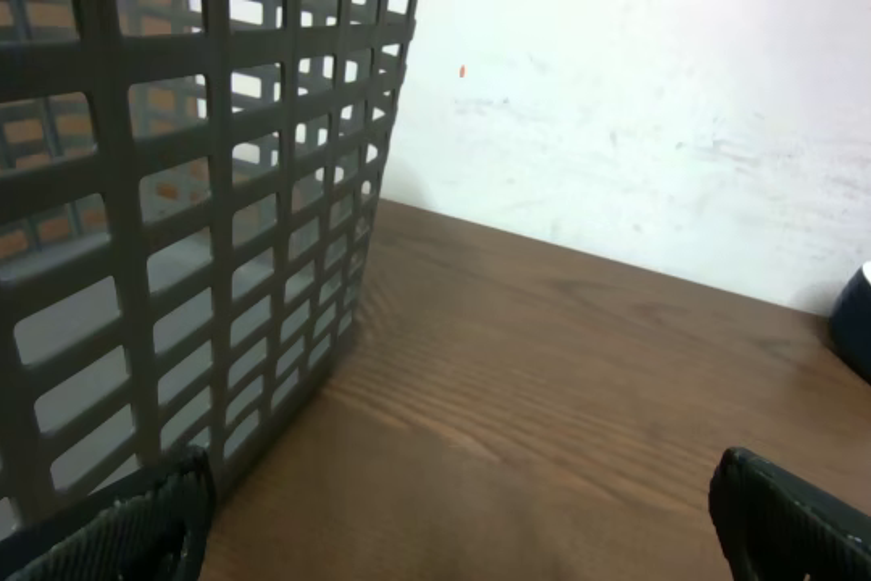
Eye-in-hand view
Is my end effector aligned on the grey plastic basket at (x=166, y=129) inside 0.049 m? True or false? Answer: false
Approach-axis distance from fingertips to the grey plastic basket, please. Answer: 0.069 m
